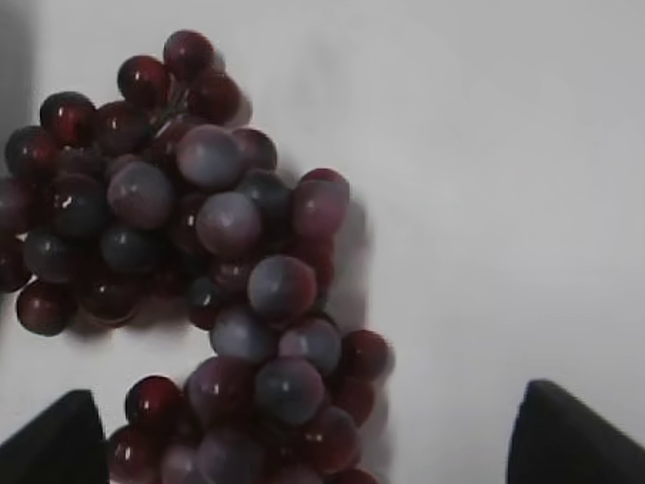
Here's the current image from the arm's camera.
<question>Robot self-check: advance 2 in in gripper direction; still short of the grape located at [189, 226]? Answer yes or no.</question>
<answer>Yes.</answer>
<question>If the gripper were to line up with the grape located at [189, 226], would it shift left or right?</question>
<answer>Left.</answer>
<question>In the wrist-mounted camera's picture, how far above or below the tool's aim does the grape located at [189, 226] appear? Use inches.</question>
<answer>0.3 in up.</answer>
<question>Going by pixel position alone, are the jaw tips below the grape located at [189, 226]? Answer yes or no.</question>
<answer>Yes.</answer>
